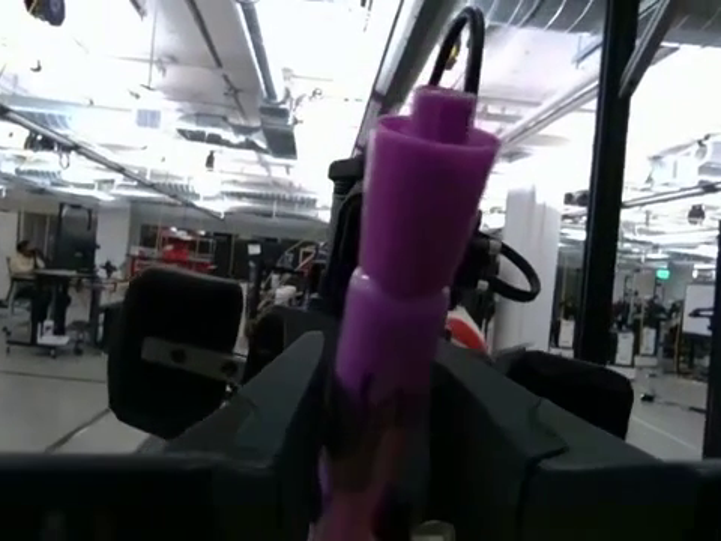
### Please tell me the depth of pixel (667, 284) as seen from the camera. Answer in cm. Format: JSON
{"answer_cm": 569}

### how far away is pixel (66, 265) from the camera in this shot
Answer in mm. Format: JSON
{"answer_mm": 5801}

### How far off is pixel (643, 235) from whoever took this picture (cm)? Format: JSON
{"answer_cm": 571}

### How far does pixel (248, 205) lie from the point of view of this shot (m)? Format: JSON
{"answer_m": 5.84}

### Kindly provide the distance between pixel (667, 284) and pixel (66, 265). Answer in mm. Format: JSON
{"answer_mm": 7135}

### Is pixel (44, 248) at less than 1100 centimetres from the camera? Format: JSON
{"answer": true}

